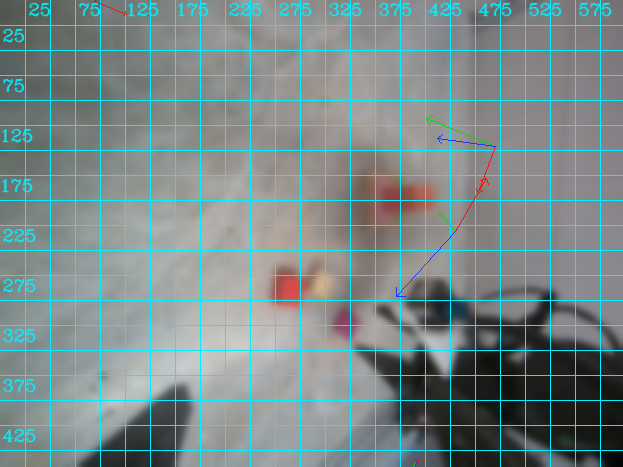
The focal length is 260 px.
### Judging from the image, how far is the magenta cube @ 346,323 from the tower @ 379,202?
Around 168 millimetres.

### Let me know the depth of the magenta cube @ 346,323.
Around 343 millimetres.

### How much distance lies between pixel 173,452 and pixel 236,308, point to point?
Around 170 millimetres.

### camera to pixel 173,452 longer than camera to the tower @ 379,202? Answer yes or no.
No.

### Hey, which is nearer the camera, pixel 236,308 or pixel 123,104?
Pixel 123,104.

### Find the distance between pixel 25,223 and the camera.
Around 153 millimetres.

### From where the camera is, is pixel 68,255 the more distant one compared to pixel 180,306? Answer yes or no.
No.

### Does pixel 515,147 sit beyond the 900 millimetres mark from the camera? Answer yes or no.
No.

